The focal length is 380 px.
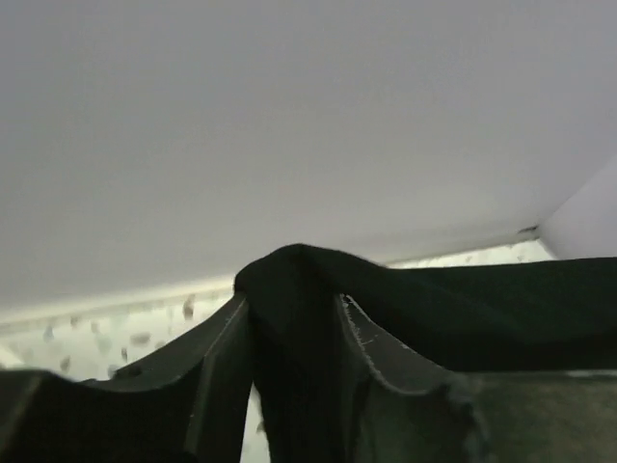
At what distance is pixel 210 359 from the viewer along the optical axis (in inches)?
3.13

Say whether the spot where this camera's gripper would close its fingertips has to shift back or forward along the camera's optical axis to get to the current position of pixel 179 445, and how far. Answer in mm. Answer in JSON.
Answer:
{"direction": "back", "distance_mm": 90}

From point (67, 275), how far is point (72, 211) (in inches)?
3.79

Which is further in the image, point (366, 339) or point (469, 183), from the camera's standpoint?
point (469, 183)

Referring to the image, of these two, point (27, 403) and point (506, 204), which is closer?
point (27, 403)

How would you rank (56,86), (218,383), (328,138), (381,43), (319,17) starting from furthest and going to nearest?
(328,138) > (381,43) > (319,17) > (56,86) > (218,383)

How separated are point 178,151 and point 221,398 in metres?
0.297

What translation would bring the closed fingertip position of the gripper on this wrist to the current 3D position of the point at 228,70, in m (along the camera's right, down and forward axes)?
(-0.061, -0.156, 0.153)

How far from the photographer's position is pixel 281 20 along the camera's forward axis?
28.8 centimetres

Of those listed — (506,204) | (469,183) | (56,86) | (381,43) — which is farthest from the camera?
(506,204)

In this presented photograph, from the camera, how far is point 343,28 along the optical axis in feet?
1.026

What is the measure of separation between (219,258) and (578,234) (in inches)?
28.94

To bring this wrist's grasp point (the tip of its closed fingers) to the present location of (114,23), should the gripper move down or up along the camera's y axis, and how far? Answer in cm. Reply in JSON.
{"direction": "up", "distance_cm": 16.4}

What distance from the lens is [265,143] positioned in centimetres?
37.0

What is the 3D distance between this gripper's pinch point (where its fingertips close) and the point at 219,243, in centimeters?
32.6

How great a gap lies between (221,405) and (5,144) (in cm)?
30.2

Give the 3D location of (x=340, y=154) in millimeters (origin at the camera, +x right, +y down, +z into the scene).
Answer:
(29, -90, 423)

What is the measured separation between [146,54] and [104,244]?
0.205 m

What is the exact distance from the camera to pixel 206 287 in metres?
0.508

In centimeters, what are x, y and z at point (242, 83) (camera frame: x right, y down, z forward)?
(-6.1, -12.7, 31.4)

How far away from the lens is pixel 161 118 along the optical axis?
12.11 inches

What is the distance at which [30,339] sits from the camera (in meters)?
0.405

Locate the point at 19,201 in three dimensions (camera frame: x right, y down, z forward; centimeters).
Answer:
(-24.8, -2.8, 31.3)

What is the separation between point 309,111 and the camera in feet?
1.189

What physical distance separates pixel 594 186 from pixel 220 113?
30.16 inches

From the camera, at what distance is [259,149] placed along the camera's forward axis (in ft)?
1.224

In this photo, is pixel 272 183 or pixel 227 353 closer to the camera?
pixel 227 353
